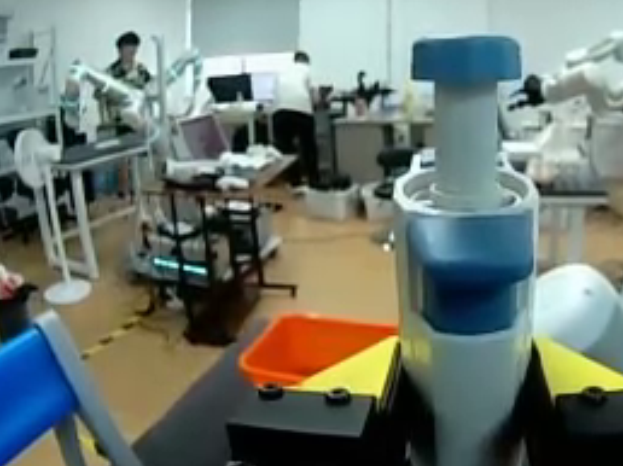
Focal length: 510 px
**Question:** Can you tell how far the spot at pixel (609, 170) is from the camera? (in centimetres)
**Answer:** 450.4 centimetres

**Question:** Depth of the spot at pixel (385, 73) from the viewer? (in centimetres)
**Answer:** 525.0 centimetres

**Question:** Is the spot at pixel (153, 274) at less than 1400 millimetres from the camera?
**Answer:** no

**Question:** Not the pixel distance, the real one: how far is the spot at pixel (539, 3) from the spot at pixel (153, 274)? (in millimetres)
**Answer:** 4308 millimetres

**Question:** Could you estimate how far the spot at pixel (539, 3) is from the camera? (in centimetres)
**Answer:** 438.1 centimetres

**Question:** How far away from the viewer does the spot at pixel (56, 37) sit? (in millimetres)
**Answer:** 4409 millimetres

